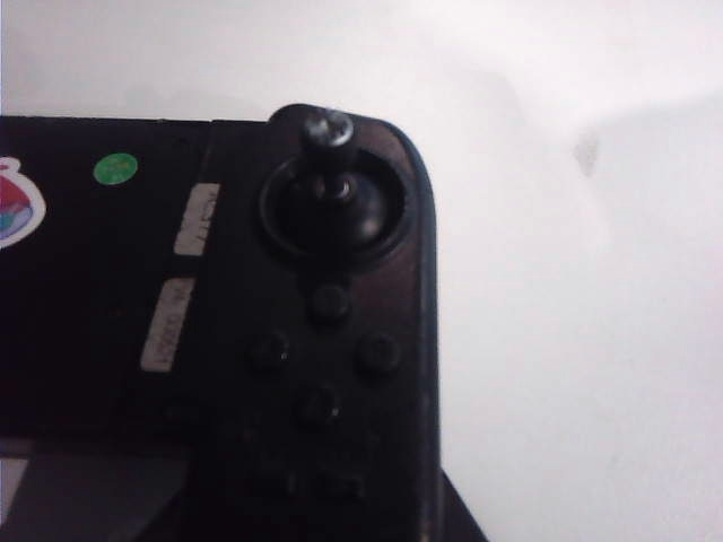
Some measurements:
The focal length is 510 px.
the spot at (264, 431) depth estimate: 77 millimeters
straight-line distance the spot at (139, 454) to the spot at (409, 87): 139 millimeters
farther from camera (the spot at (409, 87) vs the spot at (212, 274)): the spot at (409, 87)
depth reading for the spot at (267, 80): 177 millimeters
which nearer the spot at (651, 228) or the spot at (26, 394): the spot at (26, 394)
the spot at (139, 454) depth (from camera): 91 millimeters
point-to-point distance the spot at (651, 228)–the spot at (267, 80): 132 millimeters
